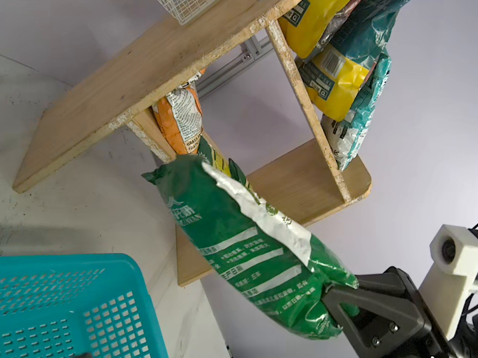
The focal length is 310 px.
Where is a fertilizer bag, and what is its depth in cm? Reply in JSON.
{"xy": [244, 251], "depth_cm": 23.8}
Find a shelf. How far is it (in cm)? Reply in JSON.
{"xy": [173, 56], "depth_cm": 40.8}
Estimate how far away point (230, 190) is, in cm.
21.8
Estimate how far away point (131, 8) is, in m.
0.573
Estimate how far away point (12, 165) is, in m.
0.470
